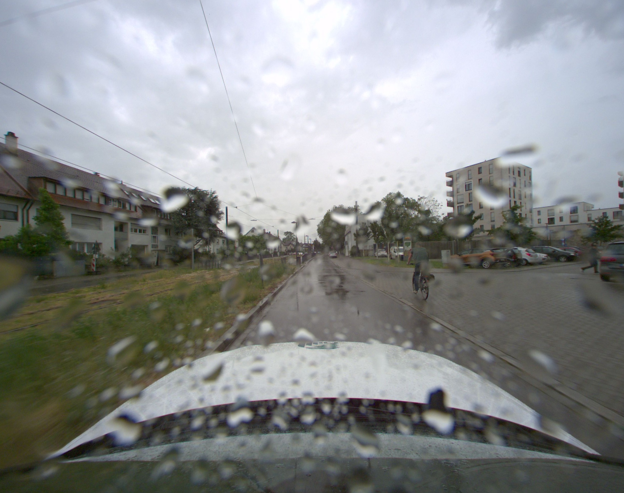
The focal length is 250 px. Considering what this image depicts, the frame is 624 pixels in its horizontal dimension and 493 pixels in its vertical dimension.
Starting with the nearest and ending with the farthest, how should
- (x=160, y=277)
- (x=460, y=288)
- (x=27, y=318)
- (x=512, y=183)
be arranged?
(x=27, y=318), (x=460, y=288), (x=160, y=277), (x=512, y=183)

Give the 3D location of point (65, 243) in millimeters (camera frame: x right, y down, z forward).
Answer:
(-19845, -210, 20048)

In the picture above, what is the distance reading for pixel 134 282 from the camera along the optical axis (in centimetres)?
1421

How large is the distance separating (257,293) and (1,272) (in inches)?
770

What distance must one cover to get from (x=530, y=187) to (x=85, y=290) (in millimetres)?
86663

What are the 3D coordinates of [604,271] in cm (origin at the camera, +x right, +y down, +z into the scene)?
(1163, 99, 959)

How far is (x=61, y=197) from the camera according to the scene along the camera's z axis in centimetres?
2420

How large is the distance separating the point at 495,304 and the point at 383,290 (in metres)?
3.59

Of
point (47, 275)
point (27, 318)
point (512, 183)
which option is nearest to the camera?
point (27, 318)

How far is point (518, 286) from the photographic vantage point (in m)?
8.64

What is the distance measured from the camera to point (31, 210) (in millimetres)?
21402

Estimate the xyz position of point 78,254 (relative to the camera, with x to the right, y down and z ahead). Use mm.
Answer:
(-19114, 677, 20315)

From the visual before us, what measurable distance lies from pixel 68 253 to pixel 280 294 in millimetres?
21291

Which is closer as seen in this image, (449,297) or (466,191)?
(449,297)

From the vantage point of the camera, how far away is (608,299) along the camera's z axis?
6.28 meters

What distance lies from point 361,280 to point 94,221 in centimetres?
3077

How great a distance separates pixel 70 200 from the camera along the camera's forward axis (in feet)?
81.2

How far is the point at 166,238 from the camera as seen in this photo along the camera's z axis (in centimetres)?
3984

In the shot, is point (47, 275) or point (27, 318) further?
point (47, 275)

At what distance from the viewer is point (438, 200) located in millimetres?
47431

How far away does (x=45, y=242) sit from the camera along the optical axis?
18.5 metres

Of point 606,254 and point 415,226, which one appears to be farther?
point 415,226

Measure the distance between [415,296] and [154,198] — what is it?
49.4m
